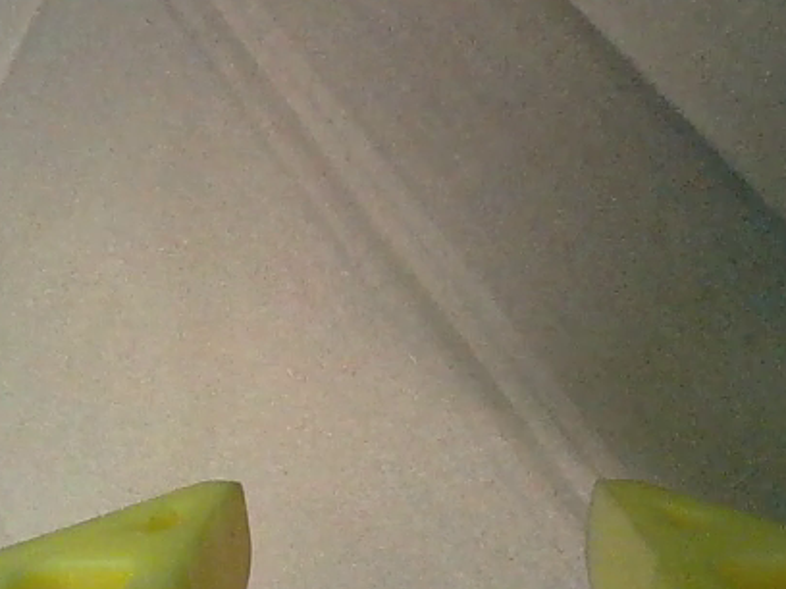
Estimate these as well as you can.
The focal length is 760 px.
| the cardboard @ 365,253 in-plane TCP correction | left: 0.4 in; up: 0.2 in |
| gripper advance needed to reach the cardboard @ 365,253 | 2.4 in |
